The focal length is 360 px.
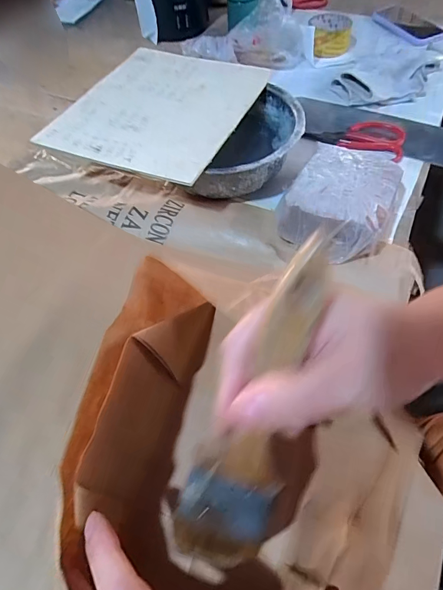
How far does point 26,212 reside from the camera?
0.394 meters

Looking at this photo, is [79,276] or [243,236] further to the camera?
[243,236]

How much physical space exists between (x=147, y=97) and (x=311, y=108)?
294mm

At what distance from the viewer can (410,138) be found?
56.7cm

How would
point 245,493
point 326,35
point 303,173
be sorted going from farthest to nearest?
point 326,35 > point 303,173 > point 245,493

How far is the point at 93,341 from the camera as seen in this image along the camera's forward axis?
33.0cm

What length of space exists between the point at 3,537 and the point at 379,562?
228 mm

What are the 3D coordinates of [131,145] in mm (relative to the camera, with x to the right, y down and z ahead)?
(-115, -191, 463)

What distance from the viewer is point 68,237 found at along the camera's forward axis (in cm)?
38.5

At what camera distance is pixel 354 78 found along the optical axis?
0.635 meters

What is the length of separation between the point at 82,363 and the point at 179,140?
0.307m

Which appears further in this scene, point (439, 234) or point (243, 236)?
point (439, 234)

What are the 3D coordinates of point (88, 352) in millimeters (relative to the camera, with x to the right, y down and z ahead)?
(-119, 52, 324)

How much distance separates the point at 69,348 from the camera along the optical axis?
32.6cm

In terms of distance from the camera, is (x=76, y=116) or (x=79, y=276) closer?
(x=79, y=276)

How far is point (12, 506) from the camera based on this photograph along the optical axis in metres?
0.248

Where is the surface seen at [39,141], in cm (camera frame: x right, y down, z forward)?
(-23.7, -20.0, 47.3)

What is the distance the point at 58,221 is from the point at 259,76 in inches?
15.33

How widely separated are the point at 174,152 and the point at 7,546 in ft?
1.335

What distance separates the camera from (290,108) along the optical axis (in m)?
0.514

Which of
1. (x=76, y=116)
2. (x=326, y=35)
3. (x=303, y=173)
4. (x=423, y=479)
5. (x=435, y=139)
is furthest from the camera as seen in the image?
(x=326, y=35)

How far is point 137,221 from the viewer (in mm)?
489

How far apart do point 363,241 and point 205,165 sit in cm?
20.0
